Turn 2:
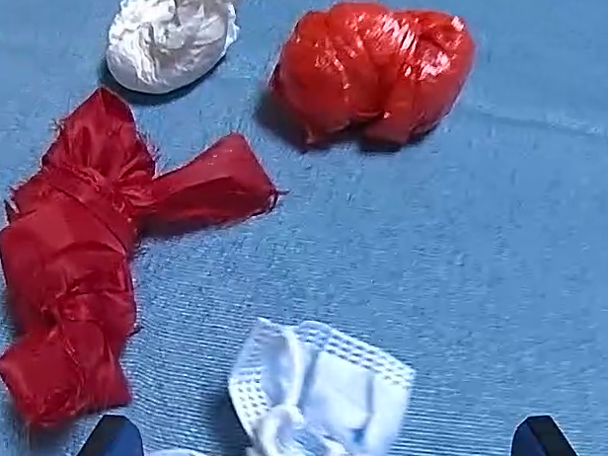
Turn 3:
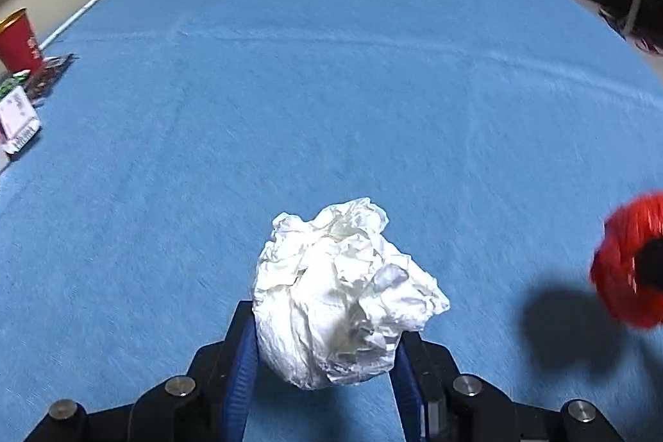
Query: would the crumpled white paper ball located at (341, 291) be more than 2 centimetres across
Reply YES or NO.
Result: YES.
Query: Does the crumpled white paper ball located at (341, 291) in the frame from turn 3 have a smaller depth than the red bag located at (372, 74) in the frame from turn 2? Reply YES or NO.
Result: YES.
